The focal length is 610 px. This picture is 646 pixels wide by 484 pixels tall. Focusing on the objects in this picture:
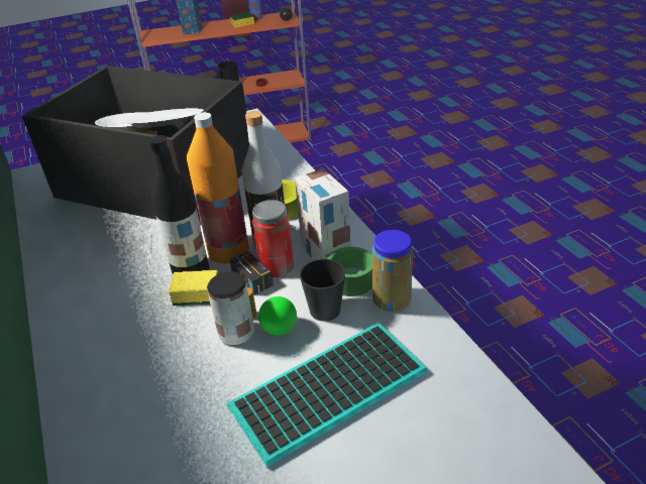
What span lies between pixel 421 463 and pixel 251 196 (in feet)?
1.928

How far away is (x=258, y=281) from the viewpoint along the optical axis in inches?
45.74

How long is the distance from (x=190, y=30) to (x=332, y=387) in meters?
2.070

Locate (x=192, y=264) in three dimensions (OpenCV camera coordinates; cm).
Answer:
(-25.6, 4.5, 119.1)

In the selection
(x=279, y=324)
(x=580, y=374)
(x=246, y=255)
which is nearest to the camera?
(x=279, y=324)

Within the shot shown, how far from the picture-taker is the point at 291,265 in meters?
1.210

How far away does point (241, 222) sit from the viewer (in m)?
1.226

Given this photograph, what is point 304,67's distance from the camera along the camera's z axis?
2.761m

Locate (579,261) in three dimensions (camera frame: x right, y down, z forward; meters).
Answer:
(0.916, 0.070, 2.166)

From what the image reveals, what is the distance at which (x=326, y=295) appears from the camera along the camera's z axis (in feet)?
3.465

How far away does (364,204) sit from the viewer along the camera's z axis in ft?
8.289

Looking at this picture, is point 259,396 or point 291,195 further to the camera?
point 291,195

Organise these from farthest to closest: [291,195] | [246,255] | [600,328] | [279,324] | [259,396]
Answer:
[600,328] → [291,195] → [246,255] → [279,324] → [259,396]

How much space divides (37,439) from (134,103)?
961 millimetres

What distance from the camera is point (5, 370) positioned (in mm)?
854

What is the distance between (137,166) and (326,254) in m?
0.464

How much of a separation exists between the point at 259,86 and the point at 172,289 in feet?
6.099

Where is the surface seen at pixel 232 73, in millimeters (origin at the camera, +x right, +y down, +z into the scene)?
(-409, -766, 2752)

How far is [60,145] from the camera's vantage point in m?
1.369

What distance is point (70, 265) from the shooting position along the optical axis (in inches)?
50.33

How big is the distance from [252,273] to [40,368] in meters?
0.405

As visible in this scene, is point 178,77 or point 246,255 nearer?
point 246,255
